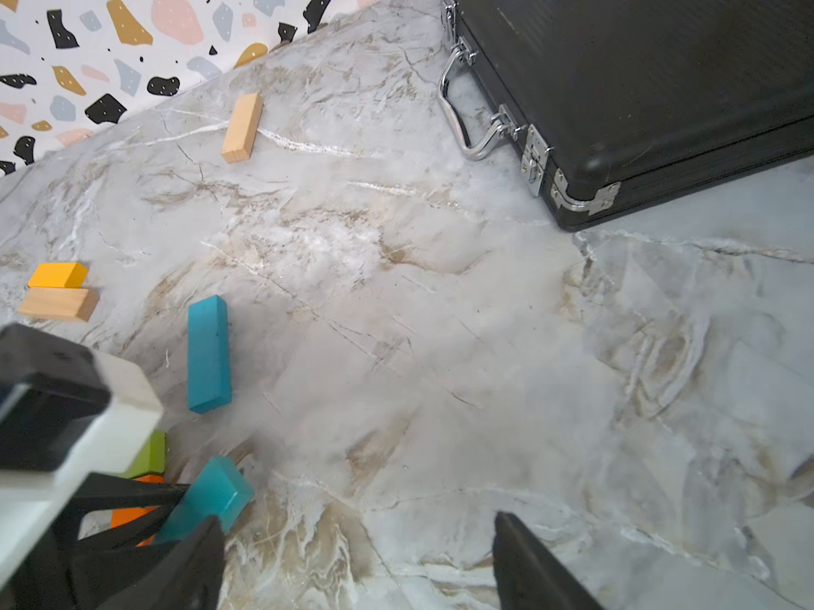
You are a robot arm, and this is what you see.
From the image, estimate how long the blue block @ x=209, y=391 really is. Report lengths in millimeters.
91 mm
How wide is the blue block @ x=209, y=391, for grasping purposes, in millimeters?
34 mm
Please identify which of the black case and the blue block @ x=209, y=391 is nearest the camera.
the black case
